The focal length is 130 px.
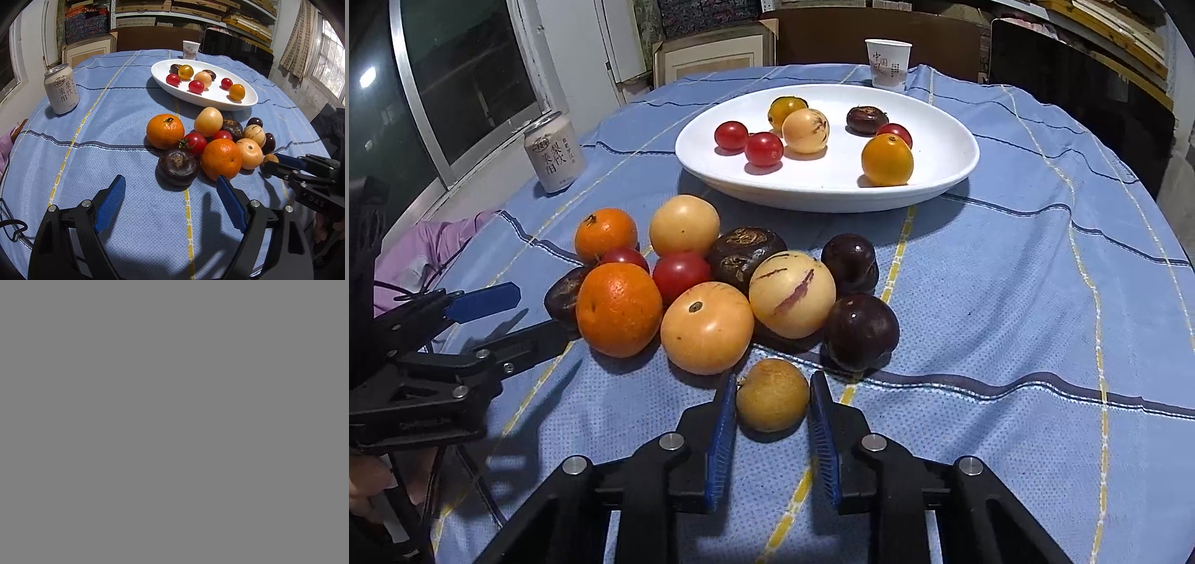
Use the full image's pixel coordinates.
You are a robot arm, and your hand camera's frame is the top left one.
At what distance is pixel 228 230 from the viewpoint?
0.344ft

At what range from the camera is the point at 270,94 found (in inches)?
14.68

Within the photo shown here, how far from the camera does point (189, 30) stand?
96.5 cm

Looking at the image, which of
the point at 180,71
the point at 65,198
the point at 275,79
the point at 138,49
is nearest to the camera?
the point at 65,198

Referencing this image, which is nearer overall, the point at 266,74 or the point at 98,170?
the point at 98,170

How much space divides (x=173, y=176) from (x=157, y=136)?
1.88 inches

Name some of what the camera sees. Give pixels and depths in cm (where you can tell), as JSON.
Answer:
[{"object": "drink can", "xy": [62, 89]}, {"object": "plate", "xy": [204, 101], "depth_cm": 19.4}, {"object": "paper cup", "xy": [190, 51], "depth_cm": 43.3}, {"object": "dark brown fruit", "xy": [178, 166], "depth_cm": 12.9}]

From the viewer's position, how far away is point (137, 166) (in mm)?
147

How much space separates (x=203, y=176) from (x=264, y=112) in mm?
267

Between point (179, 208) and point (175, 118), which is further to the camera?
point (175, 118)

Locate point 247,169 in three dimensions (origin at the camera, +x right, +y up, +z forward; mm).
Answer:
(104, -38, 156)

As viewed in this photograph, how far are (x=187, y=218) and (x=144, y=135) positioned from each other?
0.389 ft

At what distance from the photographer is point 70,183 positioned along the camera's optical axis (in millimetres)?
117

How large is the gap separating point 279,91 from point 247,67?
0.848ft

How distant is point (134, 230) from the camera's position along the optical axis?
101mm

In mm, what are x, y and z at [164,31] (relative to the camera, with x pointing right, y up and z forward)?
(-60, 1075, 958)

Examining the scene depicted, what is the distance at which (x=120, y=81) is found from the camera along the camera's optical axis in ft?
0.93

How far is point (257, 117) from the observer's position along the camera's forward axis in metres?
0.25
